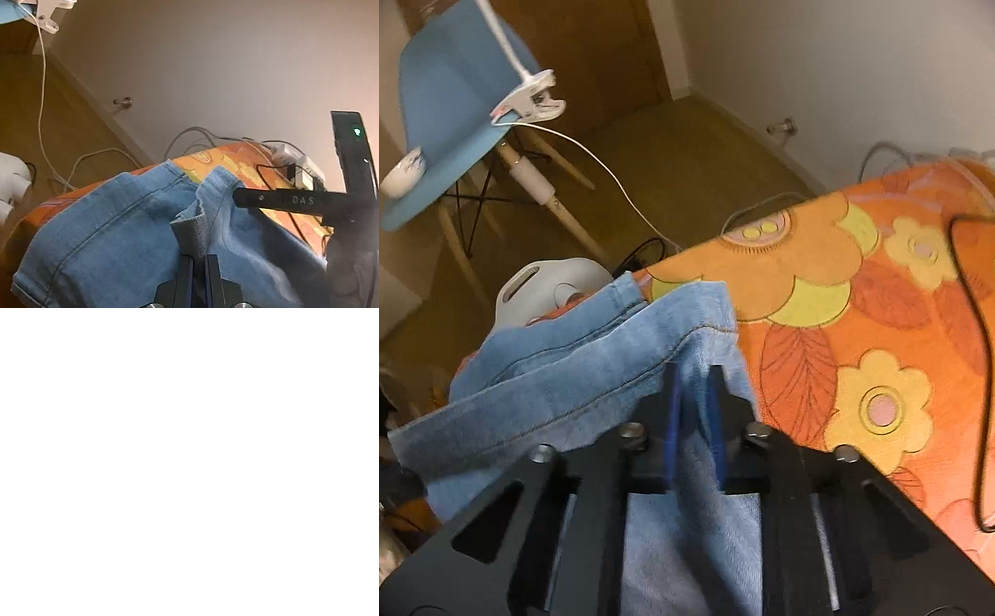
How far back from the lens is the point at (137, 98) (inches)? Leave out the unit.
34
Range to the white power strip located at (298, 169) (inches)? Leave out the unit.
21
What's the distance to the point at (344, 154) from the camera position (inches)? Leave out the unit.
7
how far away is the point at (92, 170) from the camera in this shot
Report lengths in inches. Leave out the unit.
28
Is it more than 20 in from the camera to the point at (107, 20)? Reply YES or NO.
YES
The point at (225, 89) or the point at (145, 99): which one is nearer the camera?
point at (225, 89)
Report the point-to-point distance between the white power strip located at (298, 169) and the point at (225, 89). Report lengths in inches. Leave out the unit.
13
